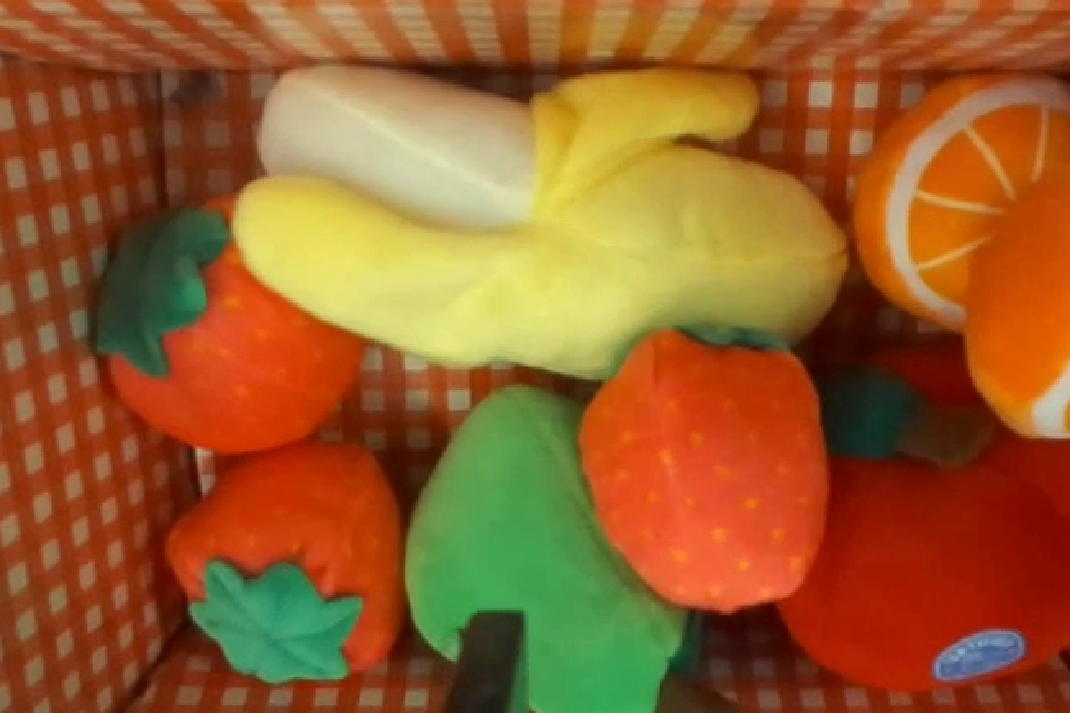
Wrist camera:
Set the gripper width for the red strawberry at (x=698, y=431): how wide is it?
Approximately 4.7 centimetres
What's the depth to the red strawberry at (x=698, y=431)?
Approximately 22.4 centimetres
